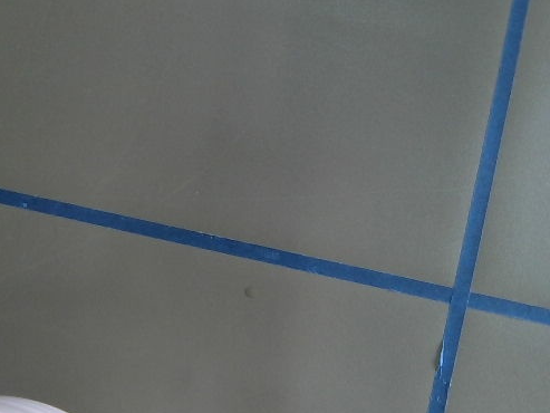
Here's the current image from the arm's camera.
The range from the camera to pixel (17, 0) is 35 cm.
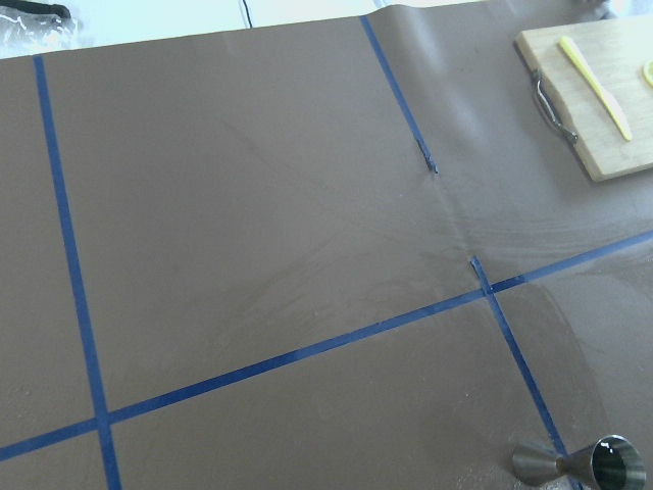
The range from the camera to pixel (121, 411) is 41 cm.
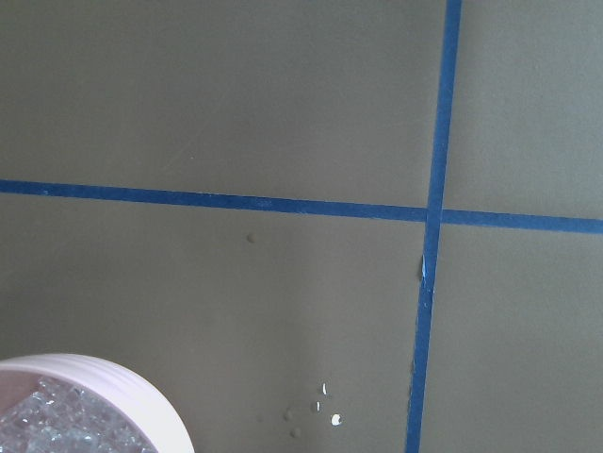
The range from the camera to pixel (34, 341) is 34 cm.
